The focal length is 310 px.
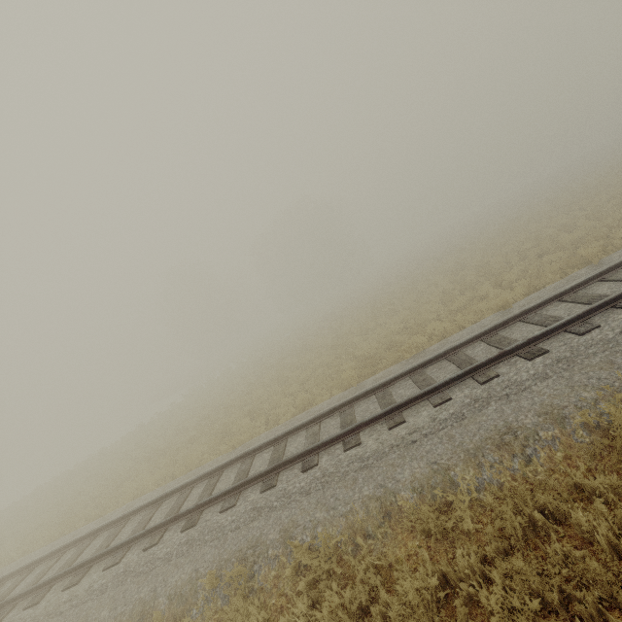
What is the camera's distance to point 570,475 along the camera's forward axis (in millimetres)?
4336

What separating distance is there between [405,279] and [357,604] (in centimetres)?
2576

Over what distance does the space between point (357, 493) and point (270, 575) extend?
197 cm

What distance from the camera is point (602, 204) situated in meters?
16.4

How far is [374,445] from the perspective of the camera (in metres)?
6.52

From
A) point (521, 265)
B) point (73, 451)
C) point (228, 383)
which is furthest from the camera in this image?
point (73, 451)

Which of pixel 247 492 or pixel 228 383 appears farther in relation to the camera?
pixel 228 383

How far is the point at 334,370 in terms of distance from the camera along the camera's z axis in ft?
46.2

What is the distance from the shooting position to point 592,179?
2506 centimetres

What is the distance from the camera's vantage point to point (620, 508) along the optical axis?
3566mm

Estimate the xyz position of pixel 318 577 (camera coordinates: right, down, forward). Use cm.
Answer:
(11, 405, 473)

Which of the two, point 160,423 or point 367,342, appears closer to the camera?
point 367,342

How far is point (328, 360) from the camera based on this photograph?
15.5 metres

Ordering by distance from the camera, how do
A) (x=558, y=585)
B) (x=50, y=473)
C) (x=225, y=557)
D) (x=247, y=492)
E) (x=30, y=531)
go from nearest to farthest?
(x=558, y=585) < (x=225, y=557) < (x=247, y=492) < (x=30, y=531) < (x=50, y=473)

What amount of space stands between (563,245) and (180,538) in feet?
53.8

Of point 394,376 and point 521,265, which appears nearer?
point 394,376

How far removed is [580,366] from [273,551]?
6.48 m

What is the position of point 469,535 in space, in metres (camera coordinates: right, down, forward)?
(2.25, 3.17, 4.39)
